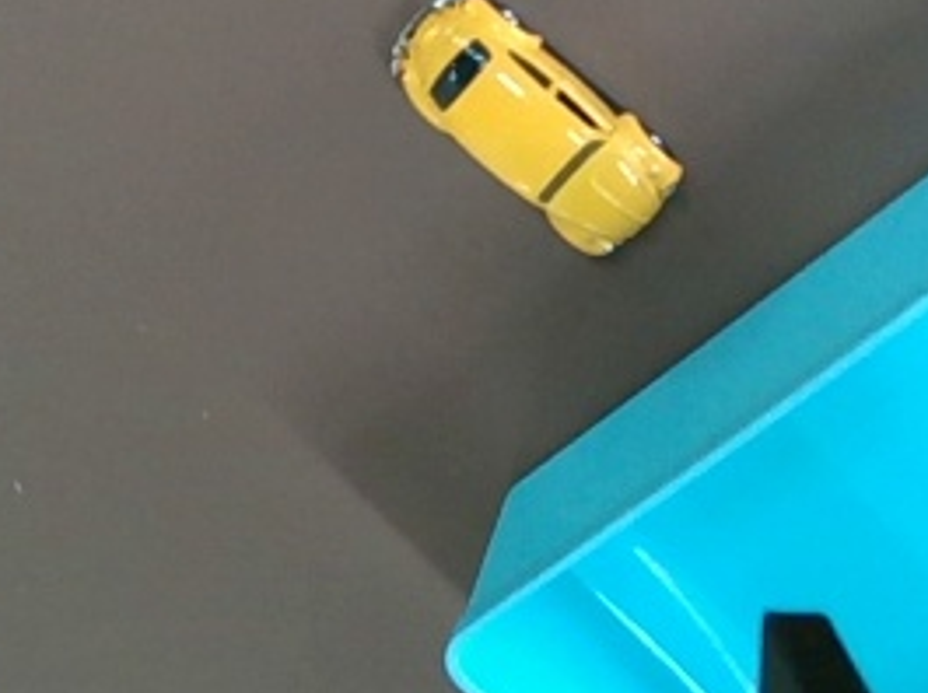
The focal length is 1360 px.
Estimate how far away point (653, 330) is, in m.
0.508
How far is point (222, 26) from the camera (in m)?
0.491
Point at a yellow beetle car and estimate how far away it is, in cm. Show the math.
Location: (481, 75)
Opposite edges: (414, 17), (650, 221)
Size in pixels = sqrt((650 - 414)^2 + (221 - 17)^2) = 312 px
Real size ≈ 10.9 cm
Depth = focal length * real size / size in pixels = 1360 * 10.9 / 312 = 47.5 cm
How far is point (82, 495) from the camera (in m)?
0.554
